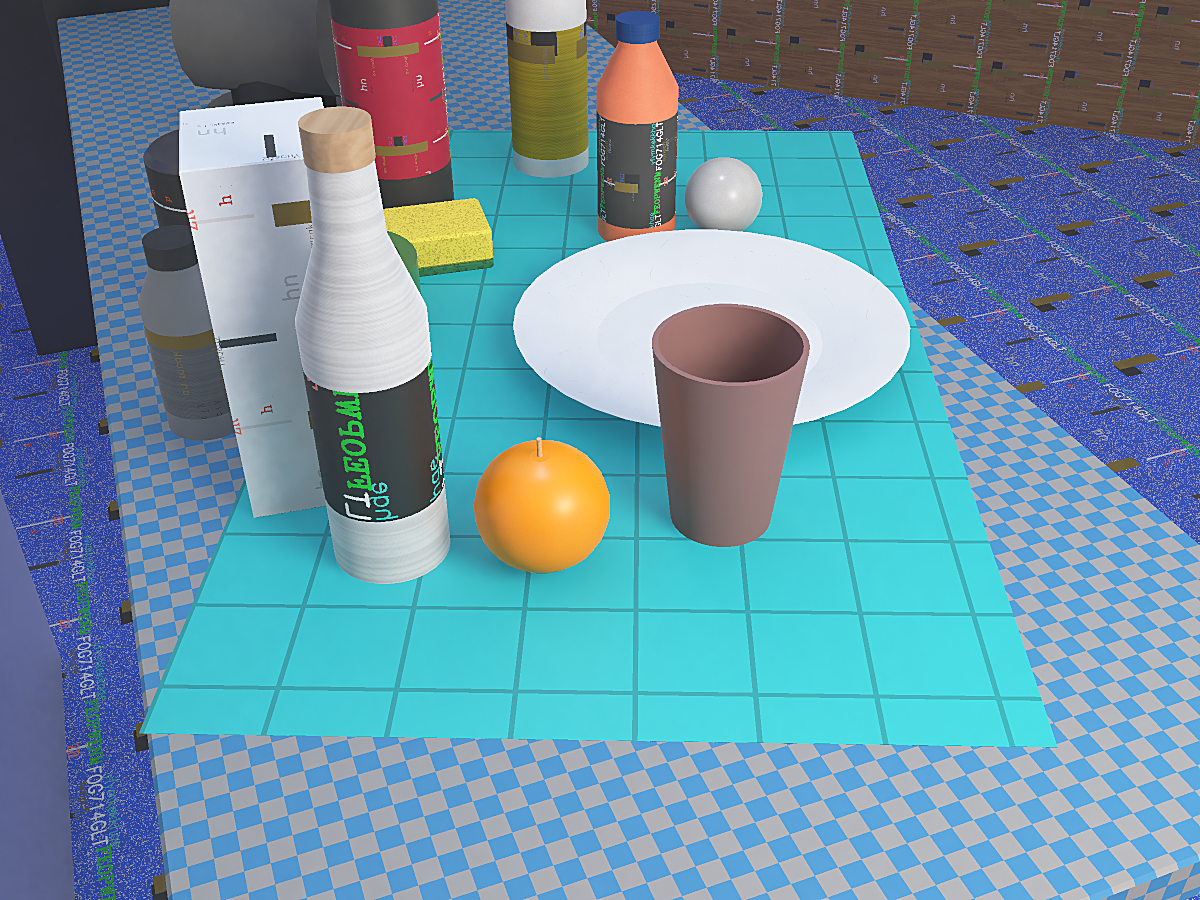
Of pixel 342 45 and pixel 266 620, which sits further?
pixel 342 45

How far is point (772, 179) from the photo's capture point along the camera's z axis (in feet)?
3.386

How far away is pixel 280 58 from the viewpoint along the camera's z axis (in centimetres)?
99.1

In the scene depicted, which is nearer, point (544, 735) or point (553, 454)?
point (544, 735)

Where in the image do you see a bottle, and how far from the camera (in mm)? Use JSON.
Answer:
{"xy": [183, 337], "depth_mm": 707}

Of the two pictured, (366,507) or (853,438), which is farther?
(853,438)

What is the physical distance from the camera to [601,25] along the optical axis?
3.792m

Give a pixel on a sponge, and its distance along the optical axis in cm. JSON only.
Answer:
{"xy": [445, 235], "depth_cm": 89.3}

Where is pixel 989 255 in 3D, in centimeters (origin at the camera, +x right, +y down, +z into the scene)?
(86.1, -43.0, 284.2)

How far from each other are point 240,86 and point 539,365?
427 millimetres

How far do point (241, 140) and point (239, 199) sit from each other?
33 mm

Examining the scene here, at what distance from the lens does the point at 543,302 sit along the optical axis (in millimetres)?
844

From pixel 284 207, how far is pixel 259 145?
0.031 metres

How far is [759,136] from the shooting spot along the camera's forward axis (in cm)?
110.3

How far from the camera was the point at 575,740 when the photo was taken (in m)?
0.563

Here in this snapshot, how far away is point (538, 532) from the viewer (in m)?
0.613

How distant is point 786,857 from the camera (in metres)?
0.513

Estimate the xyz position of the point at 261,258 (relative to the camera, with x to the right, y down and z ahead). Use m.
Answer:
(-0.159, -0.090, 0.605)

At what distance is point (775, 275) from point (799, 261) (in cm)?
2.1
